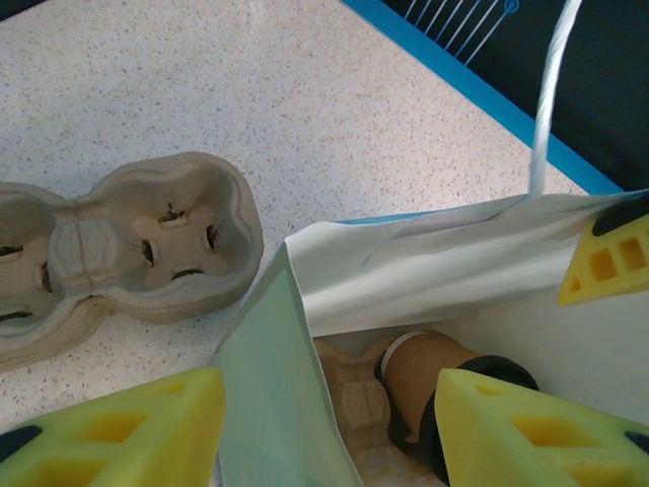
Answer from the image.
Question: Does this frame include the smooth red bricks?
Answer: No.

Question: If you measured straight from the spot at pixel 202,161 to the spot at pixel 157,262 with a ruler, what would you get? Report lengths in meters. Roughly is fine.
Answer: 0.08

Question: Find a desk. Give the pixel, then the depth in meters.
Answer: 336,91, 0.47 m

